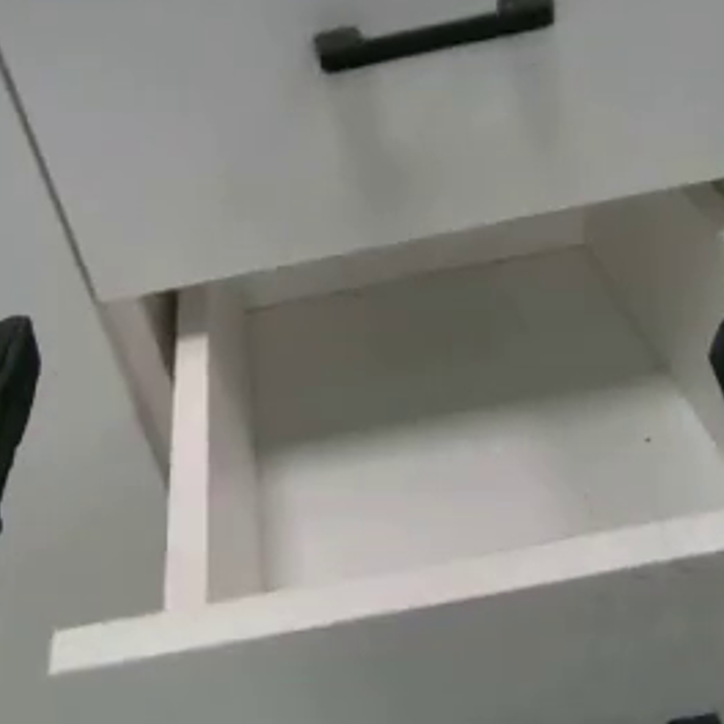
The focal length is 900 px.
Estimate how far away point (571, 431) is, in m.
0.570
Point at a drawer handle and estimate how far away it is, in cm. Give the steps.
Position in the image: (349, 53)
Edges: (316, 55), (552, 4)
Size in the image = sqrt((552 - 316)^2 + (55 - 4)^2) = 241 px
Real size ≈ 10.0 cm
Distance = focal length * real size / size in the image = 900 * 10.0 / 241 = 37.3 cm
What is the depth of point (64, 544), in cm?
55.6
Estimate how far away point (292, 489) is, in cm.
56.9
